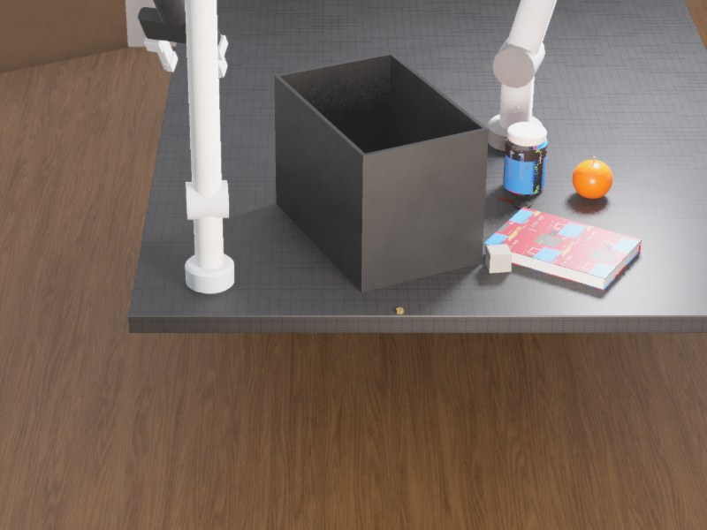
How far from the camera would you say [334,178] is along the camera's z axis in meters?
2.625

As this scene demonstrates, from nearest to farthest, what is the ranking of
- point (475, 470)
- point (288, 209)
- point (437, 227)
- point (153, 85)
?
1. point (437, 227)
2. point (288, 209)
3. point (475, 470)
4. point (153, 85)

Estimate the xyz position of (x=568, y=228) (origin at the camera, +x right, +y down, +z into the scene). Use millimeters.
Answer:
(326, -56, 2756)

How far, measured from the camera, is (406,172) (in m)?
2.564

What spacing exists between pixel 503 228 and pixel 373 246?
254 mm

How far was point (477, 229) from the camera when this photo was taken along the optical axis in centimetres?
267.0

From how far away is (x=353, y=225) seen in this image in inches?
102.40

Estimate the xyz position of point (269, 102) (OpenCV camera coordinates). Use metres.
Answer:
(-0.146, -0.285, 3.183)

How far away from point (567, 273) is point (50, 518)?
3.654 feet

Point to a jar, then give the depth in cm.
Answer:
[525,159], 284.9 cm

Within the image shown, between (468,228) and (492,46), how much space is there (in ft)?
2.710

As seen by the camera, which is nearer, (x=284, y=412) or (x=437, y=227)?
(x=437, y=227)

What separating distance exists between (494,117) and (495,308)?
0.557m

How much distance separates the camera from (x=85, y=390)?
3.581 metres

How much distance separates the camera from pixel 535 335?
12.374ft

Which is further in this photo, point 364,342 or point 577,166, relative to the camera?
point 364,342

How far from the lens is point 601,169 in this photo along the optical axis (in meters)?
2.852

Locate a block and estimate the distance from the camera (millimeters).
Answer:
(498, 258), 2666 millimeters

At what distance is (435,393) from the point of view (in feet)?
11.756
